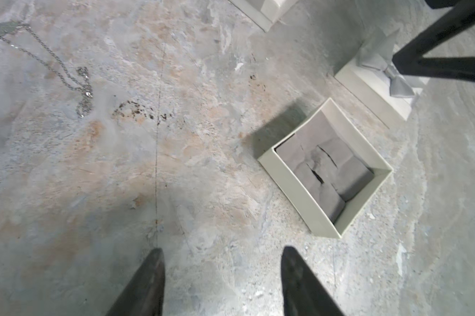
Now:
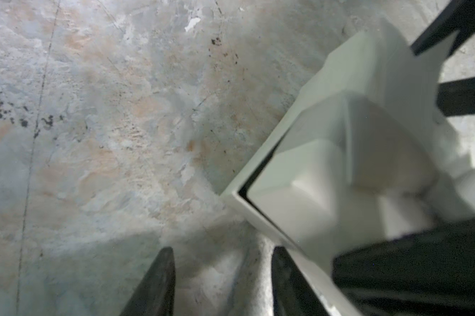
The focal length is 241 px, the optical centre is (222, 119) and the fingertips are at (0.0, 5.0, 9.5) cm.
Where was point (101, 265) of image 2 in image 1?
[197, 193]
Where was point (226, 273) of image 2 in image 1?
[261, 203]
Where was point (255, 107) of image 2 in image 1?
[275, 116]
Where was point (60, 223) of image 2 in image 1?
[174, 170]
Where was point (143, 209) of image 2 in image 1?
[216, 167]
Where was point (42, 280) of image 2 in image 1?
[167, 198]
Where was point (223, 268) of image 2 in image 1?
[260, 201]
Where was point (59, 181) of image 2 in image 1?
[172, 149]
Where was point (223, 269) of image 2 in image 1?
[259, 201]
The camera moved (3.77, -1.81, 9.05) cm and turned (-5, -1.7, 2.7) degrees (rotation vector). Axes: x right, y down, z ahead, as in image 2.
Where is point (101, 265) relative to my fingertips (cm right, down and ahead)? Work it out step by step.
Match in image 1: (197, 193)
Lens distortion: small
Corrected for the turn = (197, 193) rotated by (5, 1.7, -2.7) degrees = (208, 171)
Disparity in x = 208 − 101 = 107 px
Pixels from centre = 208 − 222 = -14 px
Depth = (focal length × move right − pixels from centre × move ahead) ÷ disparity = (241 × 3.77 − (-14) × 9.05) ÷ 107 = (908.57 − (-126.7)) ÷ 107 = 1035.27 ÷ 107 = 9.7 cm
Right of the camera ≈ -4.9 cm
Down from the camera ≈ 5.5 cm
Offset = (right, down, depth) − fingertips = (-4.9, 5.5, 9.7) − (0.0, 5.0, 9.5) = (-4.9, 0.5, 0.2) cm
Would the fingertips close on that exact spot? maybe
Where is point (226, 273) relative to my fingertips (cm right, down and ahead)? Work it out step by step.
Match in image 1: (261, 203)
Lens distortion: small
Corrected for the turn = (261, 203) rotated by (5, 1.7, -2.7) degrees = (271, 178)
Disparity in y = 178 − 273 = -95 px
Pixels from centre = 178 − 119 = 59 px
Depth = (focal length × move down − pixels from centre × move ahead) ÷ disparity = (241 × (-1.81) − 59 × 9.05) ÷ (-95) = (-436.21 − 533.95) ÷ (-95) = -970.16 ÷ (-95) = 10.2 cm
Right of the camera ≈ 0.2 cm
Down from the camera ≈ 6.1 cm
Offset = (right, down, depth) − fingertips = (0.2, 6.1, 10.2) − (0.0, 5.0, 9.5) = (0.2, 1.1, 0.7) cm
Would the fingertips close on that exact spot? maybe
